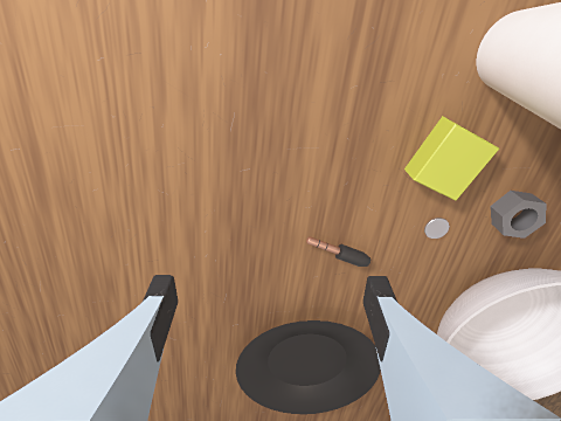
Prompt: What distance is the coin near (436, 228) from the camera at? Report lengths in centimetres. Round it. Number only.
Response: 29

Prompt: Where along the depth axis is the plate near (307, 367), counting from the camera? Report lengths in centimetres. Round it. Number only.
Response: 37

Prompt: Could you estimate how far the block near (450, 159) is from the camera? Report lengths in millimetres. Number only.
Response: 240

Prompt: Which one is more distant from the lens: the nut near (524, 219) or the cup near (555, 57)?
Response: nut

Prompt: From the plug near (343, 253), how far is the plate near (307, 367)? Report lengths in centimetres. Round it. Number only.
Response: 16

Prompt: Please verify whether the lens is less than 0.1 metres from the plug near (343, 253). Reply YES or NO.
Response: NO

